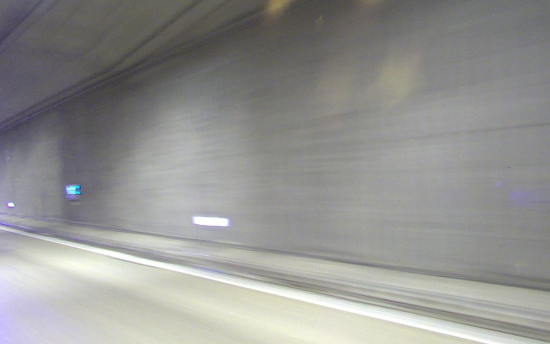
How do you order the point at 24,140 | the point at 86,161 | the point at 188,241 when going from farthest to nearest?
the point at 24,140 > the point at 86,161 > the point at 188,241

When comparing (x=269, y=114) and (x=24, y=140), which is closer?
(x=269, y=114)

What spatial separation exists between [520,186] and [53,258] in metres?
9.96

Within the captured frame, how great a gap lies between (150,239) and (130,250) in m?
1.40

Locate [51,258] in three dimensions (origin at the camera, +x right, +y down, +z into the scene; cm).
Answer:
(-522, 199, 1034)

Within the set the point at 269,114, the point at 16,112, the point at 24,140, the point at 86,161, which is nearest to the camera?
the point at 269,114

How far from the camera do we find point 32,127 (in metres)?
20.9

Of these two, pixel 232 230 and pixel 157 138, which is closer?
pixel 232 230

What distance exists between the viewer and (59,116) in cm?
1809

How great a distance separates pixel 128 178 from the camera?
1334 centimetres

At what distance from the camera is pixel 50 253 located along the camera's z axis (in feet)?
37.0

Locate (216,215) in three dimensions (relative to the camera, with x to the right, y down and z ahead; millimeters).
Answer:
(-1345, 1012, 10022)

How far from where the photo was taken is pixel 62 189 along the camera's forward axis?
709 inches

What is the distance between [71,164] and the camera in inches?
672

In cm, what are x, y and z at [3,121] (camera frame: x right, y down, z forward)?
(-1371, -246, 2287)

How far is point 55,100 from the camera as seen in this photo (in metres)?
17.4

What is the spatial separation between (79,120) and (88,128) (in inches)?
39.2

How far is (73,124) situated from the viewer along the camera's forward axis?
16.9 m

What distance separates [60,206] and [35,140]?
4.35m

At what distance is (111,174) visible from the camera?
46.6 feet

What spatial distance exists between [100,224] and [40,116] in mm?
7310

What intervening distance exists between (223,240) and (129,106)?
5.76 m

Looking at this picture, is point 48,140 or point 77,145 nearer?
point 77,145
